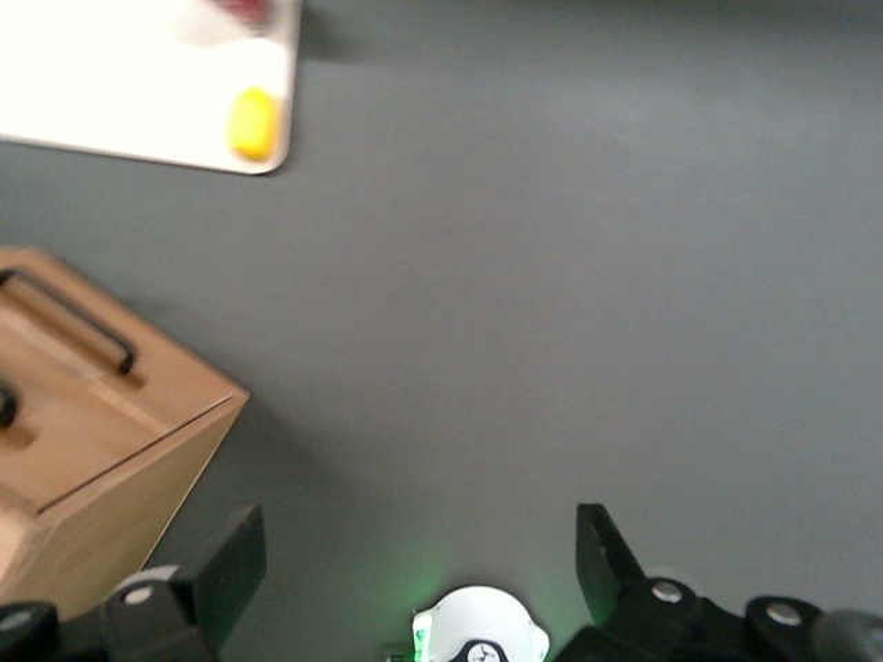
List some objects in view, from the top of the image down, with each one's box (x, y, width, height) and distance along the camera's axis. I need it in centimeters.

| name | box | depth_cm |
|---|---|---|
| white tray | [0, 0, 301, 174] | 62.4 |
| yellow block | [228, 87, 51, 74] | 59.2 |
| wooden drawer box | [0, 248, 247, 370] | 49.6 |

